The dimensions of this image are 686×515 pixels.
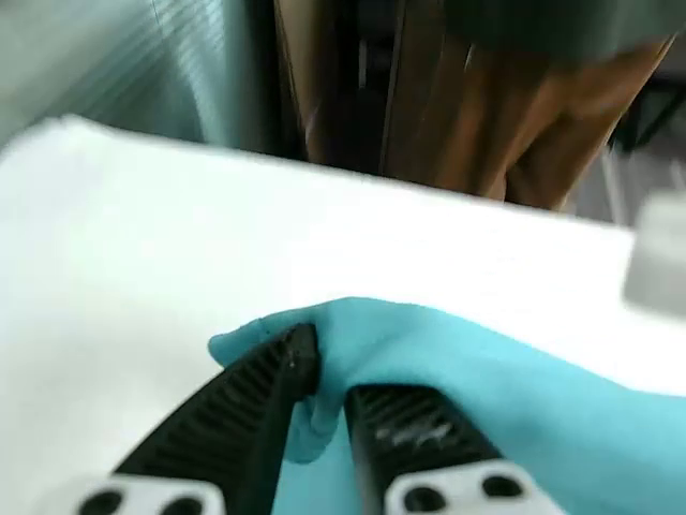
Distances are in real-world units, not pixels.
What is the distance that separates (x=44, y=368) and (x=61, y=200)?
19.9cm

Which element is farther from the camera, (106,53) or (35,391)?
(106,53)

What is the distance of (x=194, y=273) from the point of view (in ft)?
1.50

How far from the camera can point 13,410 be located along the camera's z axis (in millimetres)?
370

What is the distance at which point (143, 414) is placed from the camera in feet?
1.22

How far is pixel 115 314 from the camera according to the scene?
426mm

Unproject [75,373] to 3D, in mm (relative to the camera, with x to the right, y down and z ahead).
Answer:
(-214, 94, 390)

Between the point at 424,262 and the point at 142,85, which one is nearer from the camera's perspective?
the point at 424,262

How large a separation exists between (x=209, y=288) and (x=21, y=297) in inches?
6.48

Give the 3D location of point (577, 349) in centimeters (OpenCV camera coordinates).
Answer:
(20.6, 8.1, 42.7)

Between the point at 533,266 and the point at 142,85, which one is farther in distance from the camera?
the point at 142,85

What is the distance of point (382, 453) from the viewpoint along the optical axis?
0.286 feet

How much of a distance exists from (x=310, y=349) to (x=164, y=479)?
51 mm

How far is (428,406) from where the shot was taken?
0.10 metres

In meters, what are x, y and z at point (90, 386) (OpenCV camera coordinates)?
(-0.199, 0.103, 0.384)

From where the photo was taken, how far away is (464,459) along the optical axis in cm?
8.3

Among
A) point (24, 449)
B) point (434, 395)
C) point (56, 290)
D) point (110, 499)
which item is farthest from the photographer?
point (56, 290)

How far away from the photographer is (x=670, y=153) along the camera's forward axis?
1863 mm

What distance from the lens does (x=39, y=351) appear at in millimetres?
402

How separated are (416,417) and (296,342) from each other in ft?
0.12

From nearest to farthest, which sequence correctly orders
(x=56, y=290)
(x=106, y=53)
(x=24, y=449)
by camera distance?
(x=24, y=449), (x=56, y=290), (x=106, y=53)

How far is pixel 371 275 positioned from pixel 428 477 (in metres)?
0.39

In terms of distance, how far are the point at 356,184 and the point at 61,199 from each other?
0.31 m
